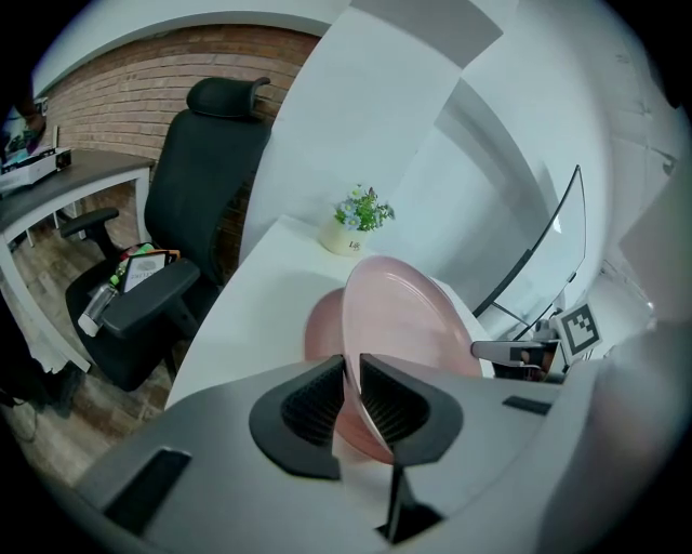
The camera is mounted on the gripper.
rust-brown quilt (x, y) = Rust-brown quilt not found
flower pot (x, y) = (350, 224)
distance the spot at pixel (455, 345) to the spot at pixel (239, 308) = 294 mm
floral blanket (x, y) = Not in the image
